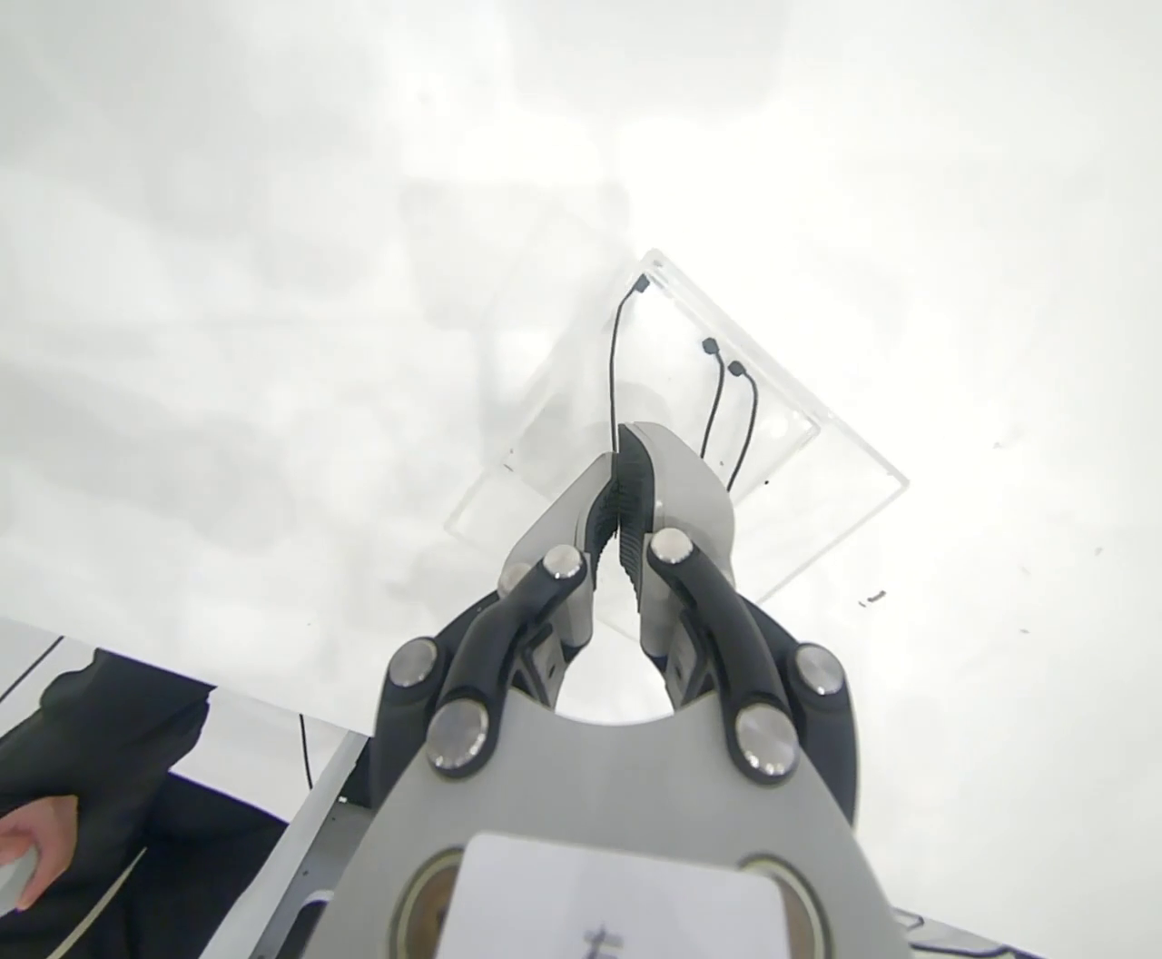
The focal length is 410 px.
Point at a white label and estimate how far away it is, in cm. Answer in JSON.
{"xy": [526, 897], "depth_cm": 4.4}
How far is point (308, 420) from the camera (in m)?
0.145
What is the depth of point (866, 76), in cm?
10.7
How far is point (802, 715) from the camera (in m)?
0.062
